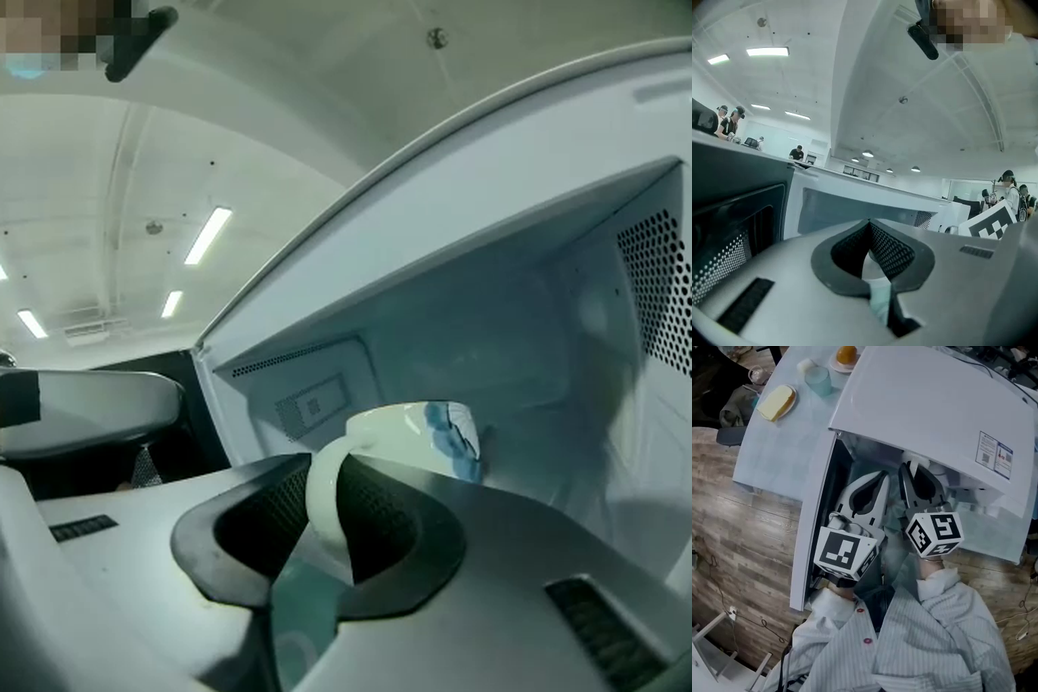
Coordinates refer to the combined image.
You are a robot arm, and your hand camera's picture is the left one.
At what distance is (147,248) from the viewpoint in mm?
2446

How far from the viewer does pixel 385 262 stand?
68 millimetres

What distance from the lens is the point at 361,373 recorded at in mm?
374

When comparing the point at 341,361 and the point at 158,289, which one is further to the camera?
the point at 158,289

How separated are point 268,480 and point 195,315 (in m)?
5.527

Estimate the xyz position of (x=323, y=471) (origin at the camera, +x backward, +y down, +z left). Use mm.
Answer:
(-93, 57, 10)

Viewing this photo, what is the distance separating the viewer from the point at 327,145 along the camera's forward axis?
106.5 cm

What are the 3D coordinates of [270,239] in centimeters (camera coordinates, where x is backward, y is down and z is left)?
(-368.6, -193.8, 135.2)

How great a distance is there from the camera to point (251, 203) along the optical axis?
2.757 m

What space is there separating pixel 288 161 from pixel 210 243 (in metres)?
1.454

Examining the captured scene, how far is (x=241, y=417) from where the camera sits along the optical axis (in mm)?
191

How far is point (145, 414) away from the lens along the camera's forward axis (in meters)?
0.065

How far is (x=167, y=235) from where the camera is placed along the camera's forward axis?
2.469 m

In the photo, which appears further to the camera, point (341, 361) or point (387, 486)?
point (341, 361)

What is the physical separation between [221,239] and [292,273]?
4022mm

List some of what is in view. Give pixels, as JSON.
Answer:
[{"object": "white cup", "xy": [429, 435]}]

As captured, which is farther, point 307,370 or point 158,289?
point 158,289
